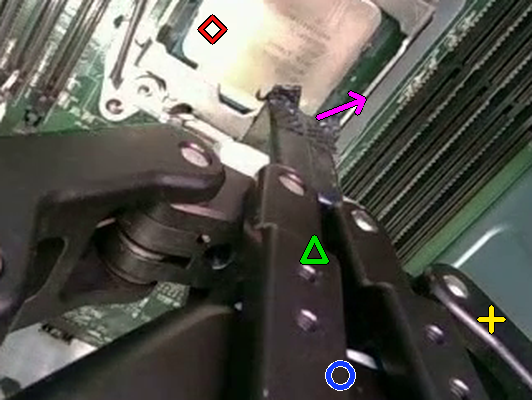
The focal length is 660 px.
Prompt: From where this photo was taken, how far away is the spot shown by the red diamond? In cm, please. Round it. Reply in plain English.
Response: The depth is 17 cm.

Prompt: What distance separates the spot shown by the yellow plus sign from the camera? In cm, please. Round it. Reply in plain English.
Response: It's 12 cm away.

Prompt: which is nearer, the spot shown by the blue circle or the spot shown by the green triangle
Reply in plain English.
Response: The spot shown by the blue circle sits closer.

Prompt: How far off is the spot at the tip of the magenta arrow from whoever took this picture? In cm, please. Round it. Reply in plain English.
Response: About 19 cm from the camera.

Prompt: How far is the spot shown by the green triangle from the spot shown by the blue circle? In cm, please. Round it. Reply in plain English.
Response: 3 cm

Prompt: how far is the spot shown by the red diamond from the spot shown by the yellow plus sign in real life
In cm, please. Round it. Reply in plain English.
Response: The distance is about 10 cm.

